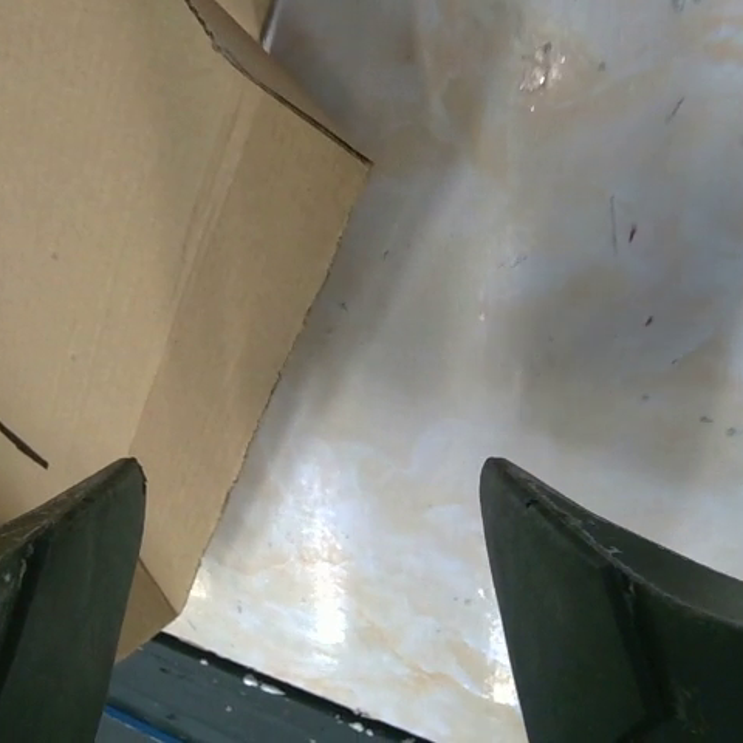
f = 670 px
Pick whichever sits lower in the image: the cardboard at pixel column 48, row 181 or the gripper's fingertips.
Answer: the gripper's fingertips
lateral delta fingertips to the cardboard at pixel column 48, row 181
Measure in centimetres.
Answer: left: 7.9 cm
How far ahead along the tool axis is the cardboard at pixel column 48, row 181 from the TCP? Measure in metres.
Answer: 0.090 m
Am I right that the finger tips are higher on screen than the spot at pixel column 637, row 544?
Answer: yes
